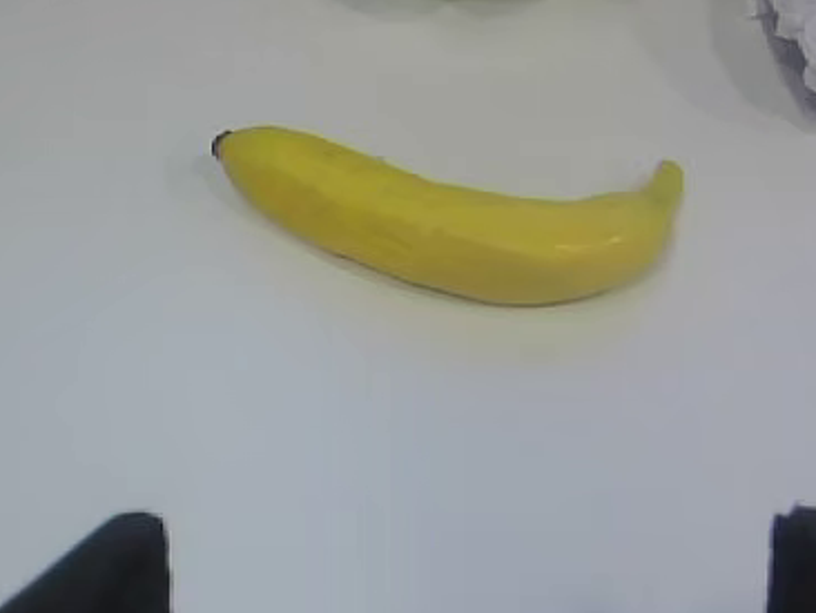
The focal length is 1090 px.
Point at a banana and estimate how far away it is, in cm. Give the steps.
Pixel: (442, 217)
Edge pixels: (248, 204), (670, 241)
Span in pixels = √((670 − 248)² + (241 − 204)²) = 424 px
True span ≈ 17.1 cm
Depth = focal length × true span ÷ span in pixels = 1090 × 17.1 ÷ 424 = 44.0 cm
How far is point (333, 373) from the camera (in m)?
0.411
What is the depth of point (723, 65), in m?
0.538
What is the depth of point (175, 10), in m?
0.542
